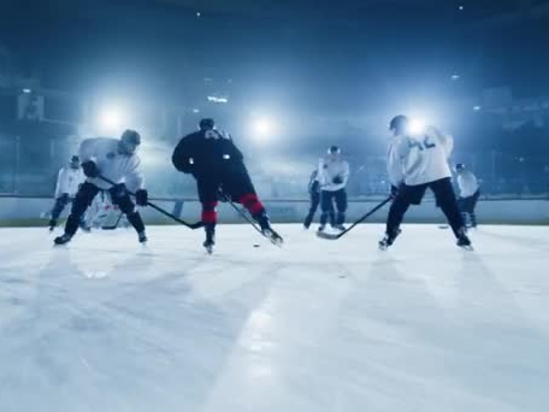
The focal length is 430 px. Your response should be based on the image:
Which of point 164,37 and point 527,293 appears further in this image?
point 164,37

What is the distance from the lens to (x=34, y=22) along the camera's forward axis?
1568cm

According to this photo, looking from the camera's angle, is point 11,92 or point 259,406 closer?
point 259,406

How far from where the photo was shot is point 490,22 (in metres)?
17.8

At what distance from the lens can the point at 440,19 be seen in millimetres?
17399

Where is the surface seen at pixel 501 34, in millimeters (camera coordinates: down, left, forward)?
(-7168, -9445, 18418)

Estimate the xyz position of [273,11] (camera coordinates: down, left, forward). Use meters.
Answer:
(-7.84, 0.05, 17.27)

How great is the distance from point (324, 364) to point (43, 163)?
19563 millimetres

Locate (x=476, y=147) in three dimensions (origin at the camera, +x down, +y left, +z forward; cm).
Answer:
(-300, -1032, 2258)

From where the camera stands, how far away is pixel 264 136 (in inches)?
918

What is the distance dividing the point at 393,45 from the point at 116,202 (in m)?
16.9

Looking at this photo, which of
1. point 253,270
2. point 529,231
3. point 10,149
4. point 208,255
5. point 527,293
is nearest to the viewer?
point 527,293

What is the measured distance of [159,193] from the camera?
17.7 meters

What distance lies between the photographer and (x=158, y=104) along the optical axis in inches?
809

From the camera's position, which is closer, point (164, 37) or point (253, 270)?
point (253, 270)

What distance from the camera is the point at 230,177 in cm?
493

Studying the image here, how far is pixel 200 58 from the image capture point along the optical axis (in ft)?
63.5

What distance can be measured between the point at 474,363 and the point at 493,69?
22763 millimetres

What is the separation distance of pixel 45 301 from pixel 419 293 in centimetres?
201

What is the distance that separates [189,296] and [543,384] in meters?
1.65

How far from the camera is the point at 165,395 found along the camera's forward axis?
1053 millimetres

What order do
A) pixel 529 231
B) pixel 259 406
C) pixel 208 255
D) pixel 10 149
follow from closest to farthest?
pixel 259 406, pixel 208 255, pixel 529 231, pixel 10 149

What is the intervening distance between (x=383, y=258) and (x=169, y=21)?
53.7 ft
